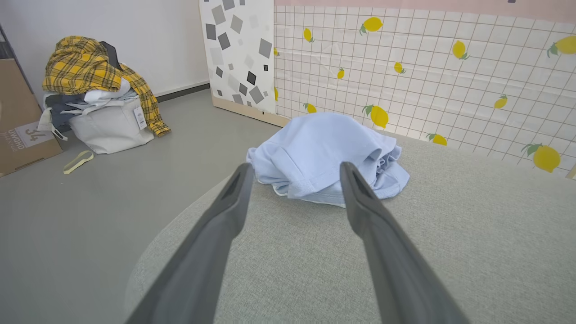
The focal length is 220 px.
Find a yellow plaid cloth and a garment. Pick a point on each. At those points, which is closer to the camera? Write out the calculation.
Yellow plaid cloth: at (81, 72), depth ≈ 88.9 cm
Garment: at (322, 140), depth ≈ 27.3 cm
Comparison: 27.3 < 88.9
Closer: garment
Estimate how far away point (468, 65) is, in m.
0.739
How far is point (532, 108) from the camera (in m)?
0.689
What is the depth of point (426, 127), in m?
0.899
